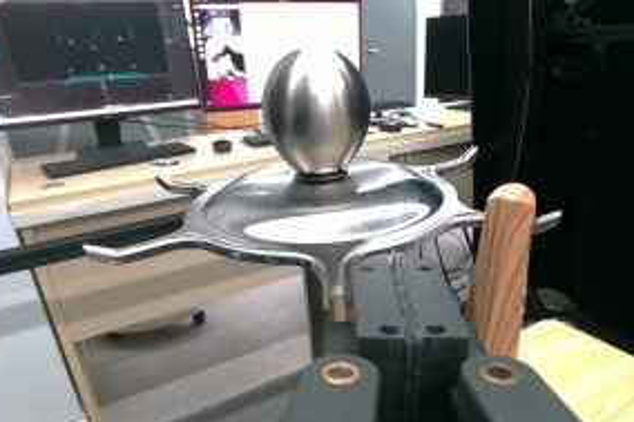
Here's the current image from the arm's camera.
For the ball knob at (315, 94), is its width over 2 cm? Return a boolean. true
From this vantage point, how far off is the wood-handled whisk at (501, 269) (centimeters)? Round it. 14 cm
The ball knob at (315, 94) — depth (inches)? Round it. 5 in
